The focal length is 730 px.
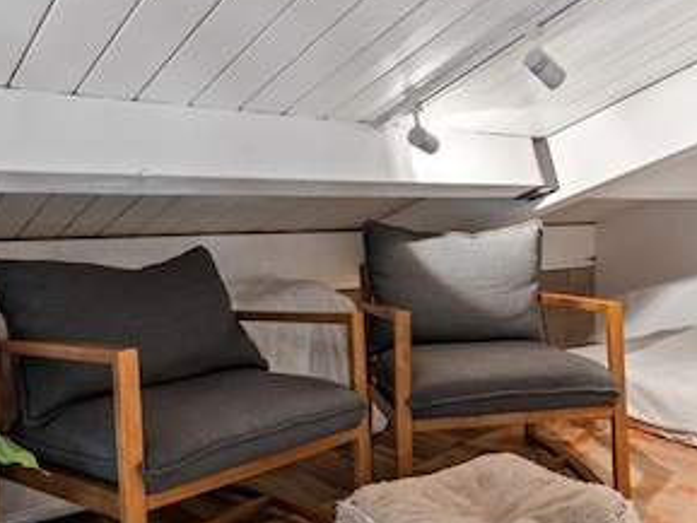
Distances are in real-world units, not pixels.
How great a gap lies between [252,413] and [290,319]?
520 millimetres

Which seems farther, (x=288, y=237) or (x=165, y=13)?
(x=288, y=237)

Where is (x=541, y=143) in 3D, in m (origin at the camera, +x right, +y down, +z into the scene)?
(0.78, -0.47, 2.80)

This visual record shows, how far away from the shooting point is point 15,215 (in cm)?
230

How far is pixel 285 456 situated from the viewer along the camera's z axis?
6.16ft

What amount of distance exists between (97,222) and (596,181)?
1.76 metres

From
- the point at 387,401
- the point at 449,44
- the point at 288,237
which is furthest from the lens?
the point at 288,237

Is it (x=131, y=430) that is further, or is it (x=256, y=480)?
(x=256, y=480)

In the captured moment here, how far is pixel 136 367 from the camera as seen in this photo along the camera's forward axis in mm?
1632

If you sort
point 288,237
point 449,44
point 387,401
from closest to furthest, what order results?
point 449,44
point 387,401
point 288,237

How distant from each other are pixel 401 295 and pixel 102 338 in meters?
0.99

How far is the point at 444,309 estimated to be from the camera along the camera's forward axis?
2.57 meters

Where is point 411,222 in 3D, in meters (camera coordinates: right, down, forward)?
(0.30, -0.18, 3.30)

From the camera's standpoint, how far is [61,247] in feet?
8.43

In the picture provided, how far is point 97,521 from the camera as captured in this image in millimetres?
2450

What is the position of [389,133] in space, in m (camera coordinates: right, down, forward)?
(0.14, -0.43, 2.39)

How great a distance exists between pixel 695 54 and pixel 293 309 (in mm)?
1630

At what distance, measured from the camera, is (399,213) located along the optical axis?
126 inches

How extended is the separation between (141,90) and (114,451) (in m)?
0.85

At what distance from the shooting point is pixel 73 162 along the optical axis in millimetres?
1816

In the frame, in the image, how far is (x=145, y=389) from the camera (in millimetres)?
2084

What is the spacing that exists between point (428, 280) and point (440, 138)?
19.9 inches

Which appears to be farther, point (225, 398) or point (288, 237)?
point (288, 237)
